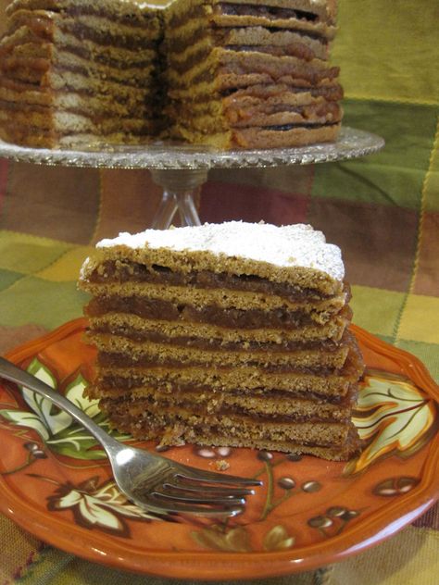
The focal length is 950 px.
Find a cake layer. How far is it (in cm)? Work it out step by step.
Location: (234, 401)
Opposite edges: (86, 392), (351, 408)
Span in pixels = sqrt((351 - 86)^2 + (408 - 392)^2) = 265 px
Actual span: about 11.5 cm
Distance from the camera = focal length * actual span / span in pixels = 950 * 11.5 / 265 = 41.2 cm
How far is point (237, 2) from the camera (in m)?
0.505
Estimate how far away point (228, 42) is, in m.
0.505
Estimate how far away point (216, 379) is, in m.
0.412
